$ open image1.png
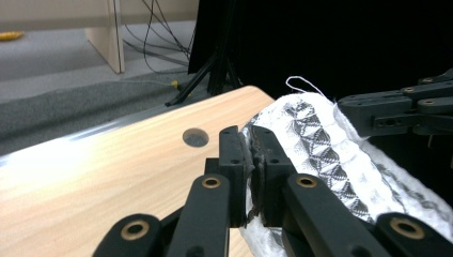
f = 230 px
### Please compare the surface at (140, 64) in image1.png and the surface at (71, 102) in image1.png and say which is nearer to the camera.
surface at (71, 102) in image1.png

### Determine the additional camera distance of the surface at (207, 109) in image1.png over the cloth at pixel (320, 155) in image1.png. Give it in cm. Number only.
37.5

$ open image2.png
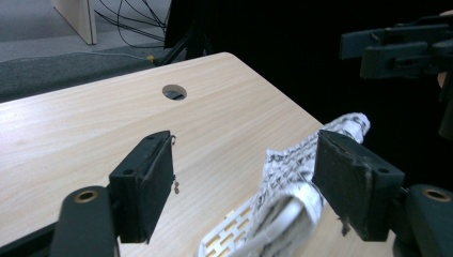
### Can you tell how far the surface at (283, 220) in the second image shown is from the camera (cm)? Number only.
13.4

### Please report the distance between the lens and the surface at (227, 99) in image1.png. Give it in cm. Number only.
53.8

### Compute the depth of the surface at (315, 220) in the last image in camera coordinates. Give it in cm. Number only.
13.5

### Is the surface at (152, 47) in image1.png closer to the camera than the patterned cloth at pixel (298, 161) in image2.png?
no

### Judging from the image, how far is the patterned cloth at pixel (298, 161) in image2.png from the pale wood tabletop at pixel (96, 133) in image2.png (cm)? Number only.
30.3

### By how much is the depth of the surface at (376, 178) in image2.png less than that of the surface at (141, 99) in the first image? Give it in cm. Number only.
134.5

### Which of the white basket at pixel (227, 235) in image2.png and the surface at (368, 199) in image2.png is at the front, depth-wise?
surface at (368, 199) in image2.png

